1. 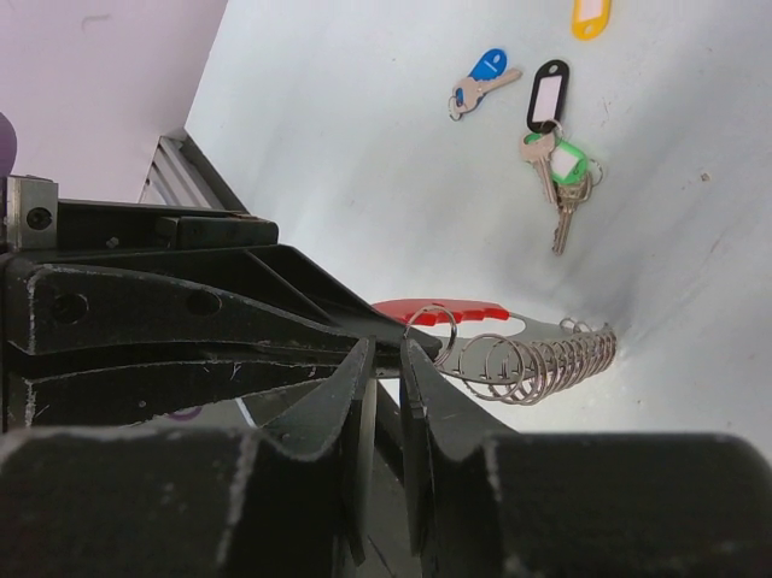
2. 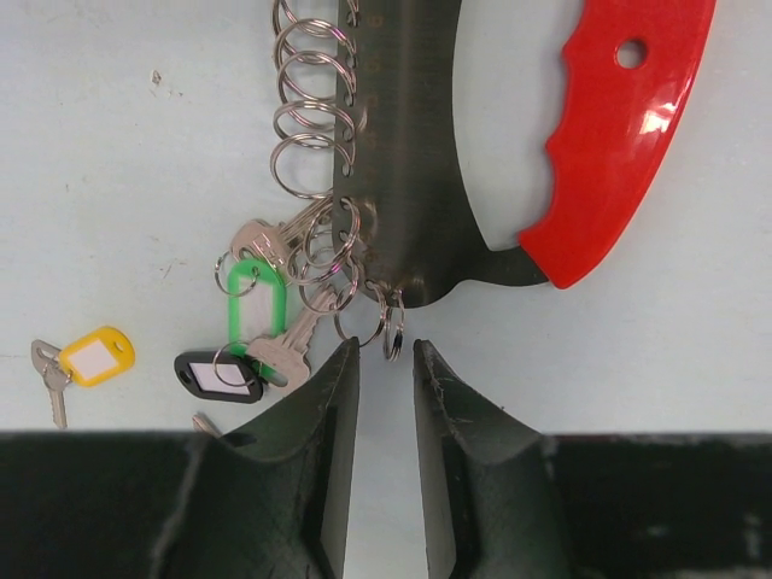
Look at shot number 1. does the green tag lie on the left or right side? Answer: right
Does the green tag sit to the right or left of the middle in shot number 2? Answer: left
